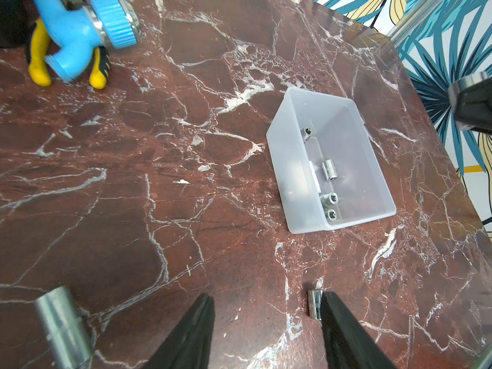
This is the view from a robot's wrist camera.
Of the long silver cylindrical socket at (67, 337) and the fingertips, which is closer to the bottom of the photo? The long silver cylindrical socket at (67, 337) is closer to the bottom edge than the fingertips.
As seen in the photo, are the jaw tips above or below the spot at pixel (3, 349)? In the photo, the jaw tips are above the spot at pixel (3, 349).
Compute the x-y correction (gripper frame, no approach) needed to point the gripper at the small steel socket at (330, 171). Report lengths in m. You'd move 0.088 meters right and 0.028 meters down.
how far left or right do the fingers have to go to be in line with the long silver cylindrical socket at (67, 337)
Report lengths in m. Something like 0.126 meters left.
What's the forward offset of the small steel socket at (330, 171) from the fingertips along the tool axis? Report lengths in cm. Around 20.2 centimeters forward.
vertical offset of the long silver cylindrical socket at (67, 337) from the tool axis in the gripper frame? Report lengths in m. It's 0.052 meters down.
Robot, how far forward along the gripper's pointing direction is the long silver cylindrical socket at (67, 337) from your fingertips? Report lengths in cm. Roughly 1.3 centimeters.
